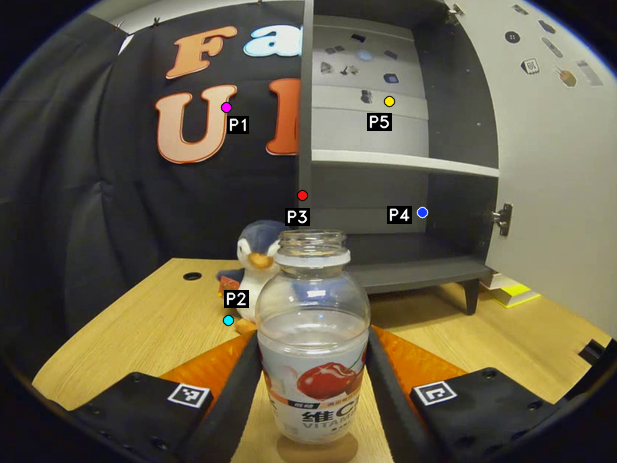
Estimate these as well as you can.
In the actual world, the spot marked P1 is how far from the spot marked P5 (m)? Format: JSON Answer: {"estimate_m": 0.543}
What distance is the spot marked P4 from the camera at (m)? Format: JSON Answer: {"estimate_m": 0.616}
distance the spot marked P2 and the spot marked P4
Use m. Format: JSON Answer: {"estimate_m": 0.585}
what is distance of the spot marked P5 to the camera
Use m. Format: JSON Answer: {"estimate_m": 0.548}
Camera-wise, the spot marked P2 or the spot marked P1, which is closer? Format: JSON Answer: {"estimate": "spot marked P2"}
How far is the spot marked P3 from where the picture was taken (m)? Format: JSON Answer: {"estimate_m": 0.312}
